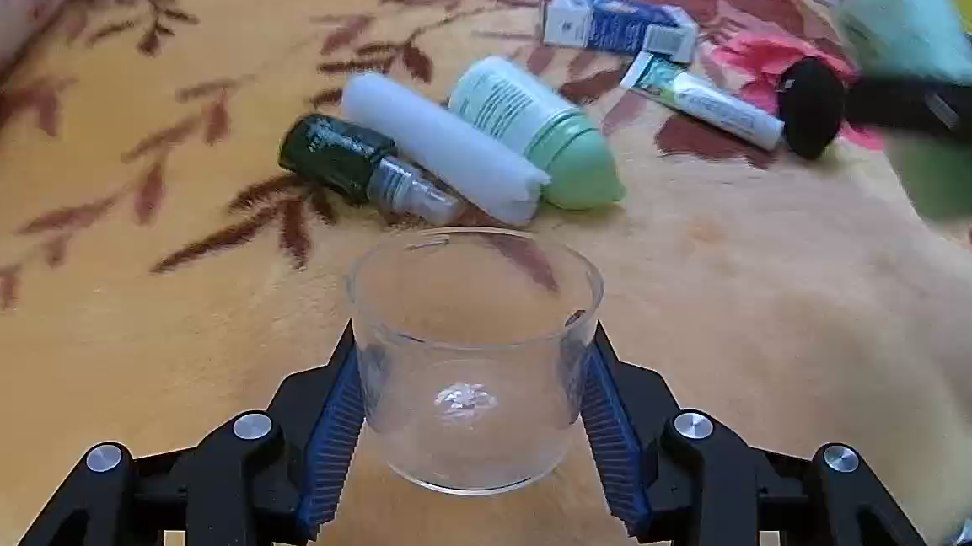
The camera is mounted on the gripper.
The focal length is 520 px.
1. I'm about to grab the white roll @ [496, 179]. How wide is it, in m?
0.028 m
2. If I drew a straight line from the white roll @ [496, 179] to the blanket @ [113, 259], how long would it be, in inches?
6.9 in
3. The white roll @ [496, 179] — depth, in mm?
223 mm
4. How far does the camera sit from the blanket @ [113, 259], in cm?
18.7 cm
